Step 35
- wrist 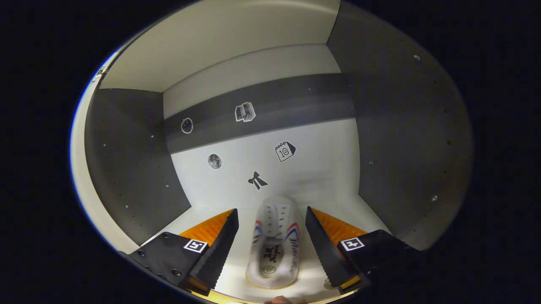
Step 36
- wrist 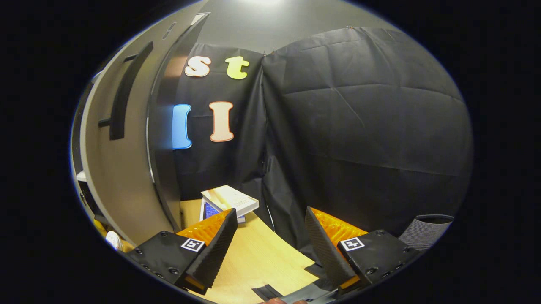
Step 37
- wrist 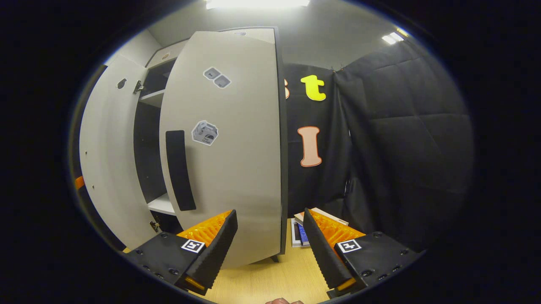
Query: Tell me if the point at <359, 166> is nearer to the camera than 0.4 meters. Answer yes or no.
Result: no
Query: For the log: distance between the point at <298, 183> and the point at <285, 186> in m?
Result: 0.569 meters
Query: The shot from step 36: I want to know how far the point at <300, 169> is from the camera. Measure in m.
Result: 0.720 meters
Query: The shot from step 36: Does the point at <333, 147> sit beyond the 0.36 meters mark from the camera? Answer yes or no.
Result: yes
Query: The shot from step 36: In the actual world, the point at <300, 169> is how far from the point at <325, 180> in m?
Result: 0.164 meters
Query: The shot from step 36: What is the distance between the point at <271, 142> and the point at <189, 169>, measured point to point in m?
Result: 0.567 meters
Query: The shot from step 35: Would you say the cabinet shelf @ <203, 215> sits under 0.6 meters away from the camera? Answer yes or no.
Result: yes
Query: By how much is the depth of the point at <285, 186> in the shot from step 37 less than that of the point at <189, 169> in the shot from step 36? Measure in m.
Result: 0.390 meters
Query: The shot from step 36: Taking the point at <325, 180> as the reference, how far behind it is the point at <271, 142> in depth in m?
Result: 0.301 meters
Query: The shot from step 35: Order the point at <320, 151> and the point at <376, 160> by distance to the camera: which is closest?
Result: the point at <376, 160>
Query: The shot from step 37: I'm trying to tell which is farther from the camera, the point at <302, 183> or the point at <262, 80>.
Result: the point at <302, 183>
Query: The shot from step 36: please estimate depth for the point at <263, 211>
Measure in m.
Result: 0.937 meters
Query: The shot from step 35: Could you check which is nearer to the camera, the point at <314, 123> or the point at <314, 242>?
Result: the point at <314, 242>
